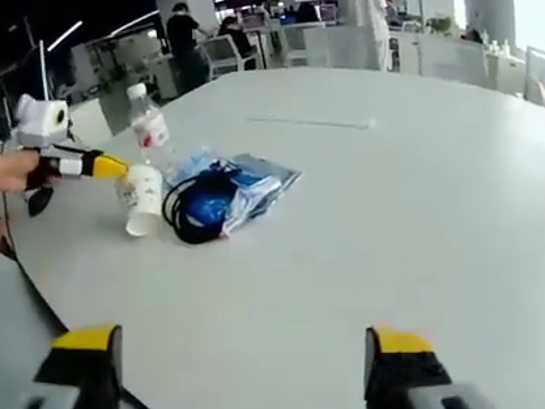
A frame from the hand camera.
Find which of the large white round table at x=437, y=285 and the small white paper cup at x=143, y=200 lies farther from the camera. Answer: the small white paper cup
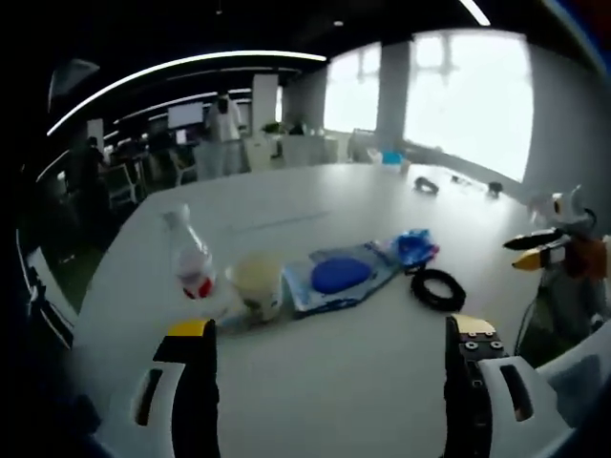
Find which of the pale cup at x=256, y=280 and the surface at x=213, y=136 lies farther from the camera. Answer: the surface at x=213, y=136
